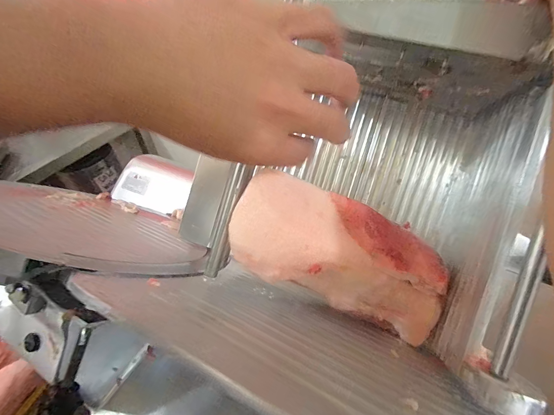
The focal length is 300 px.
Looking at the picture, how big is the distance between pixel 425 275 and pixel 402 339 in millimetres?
84

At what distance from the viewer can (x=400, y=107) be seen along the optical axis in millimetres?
327

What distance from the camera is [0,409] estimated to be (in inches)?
23.78

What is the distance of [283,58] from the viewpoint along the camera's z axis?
15.1cm

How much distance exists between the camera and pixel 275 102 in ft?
0.502

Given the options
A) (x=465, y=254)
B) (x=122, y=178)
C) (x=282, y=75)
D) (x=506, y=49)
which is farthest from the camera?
(x=122, y=178)

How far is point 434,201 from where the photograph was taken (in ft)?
1.055

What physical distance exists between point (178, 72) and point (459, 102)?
29.9 centimetres

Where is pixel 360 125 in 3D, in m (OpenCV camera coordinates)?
(0.092, -0.090, 0.330)

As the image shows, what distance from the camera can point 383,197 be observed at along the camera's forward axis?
327 millimetres

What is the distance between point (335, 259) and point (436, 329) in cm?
12.1

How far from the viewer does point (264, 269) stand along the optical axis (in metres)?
0.255

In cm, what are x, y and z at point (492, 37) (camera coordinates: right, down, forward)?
(15.1, -11.9, 21.2)

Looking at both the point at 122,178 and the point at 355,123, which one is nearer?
the point at 355,123

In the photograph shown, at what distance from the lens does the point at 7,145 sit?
893 millimetres

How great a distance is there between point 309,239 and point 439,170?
178 millimetres

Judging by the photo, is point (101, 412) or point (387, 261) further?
point (101, 412)

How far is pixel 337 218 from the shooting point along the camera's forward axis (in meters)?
0.256

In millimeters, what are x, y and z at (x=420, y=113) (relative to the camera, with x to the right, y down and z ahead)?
(154, -101, 324)

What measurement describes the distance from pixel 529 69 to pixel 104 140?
117.2cm

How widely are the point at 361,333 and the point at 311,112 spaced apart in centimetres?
23.9

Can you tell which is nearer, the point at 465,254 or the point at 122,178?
the point at 465,254

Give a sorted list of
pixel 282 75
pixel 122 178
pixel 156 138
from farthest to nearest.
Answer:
pixel 156 138 → pixel 122 178 → pixel 282 75
